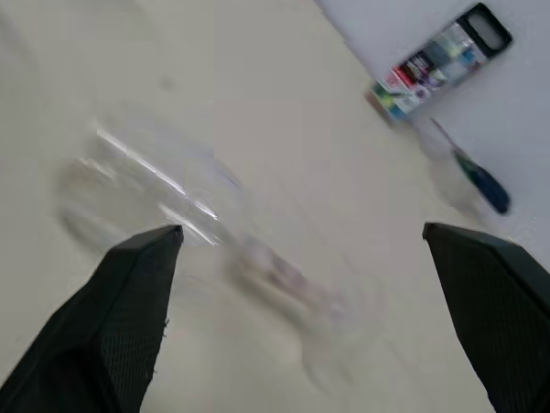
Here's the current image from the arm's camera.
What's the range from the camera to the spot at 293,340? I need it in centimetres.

Along the camera's viewing axis, the spot at 293,340 is 23.4 centimetres out.

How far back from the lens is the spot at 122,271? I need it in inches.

Looking through the camera, the spot at 122,271 is about 2.7 inches away.

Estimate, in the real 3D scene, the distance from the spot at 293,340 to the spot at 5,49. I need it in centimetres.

The real-world distance between the spot at 293,340 and the spot at 5,49 is approximately 25.3 centimetres.

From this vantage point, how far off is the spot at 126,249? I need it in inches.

From the viewpoint of this photo, the spot at 126,249 is 3.0 inches away.

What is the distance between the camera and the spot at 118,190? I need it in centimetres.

The spot at 118,190 has a depth from the camera of 21.0 centimetres.

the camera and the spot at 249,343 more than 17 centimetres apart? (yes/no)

yes

